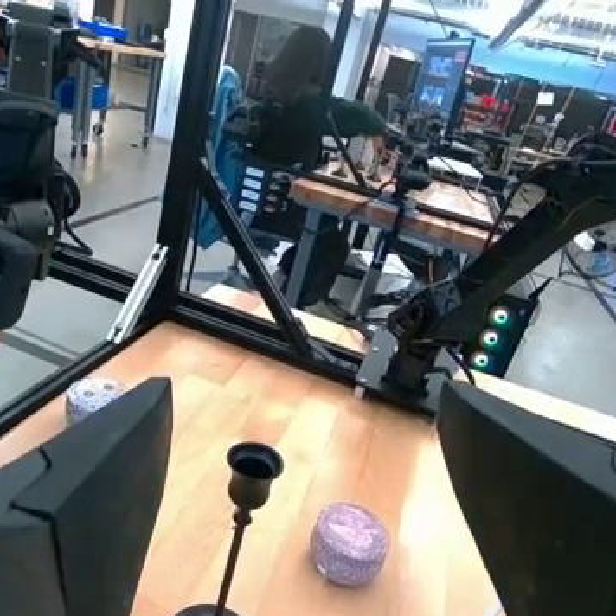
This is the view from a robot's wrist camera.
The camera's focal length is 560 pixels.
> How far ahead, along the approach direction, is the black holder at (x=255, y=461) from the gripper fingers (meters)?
0.173 m
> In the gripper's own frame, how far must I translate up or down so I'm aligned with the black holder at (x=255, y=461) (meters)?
Down: 0.138 m
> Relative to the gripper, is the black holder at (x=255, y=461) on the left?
Yes
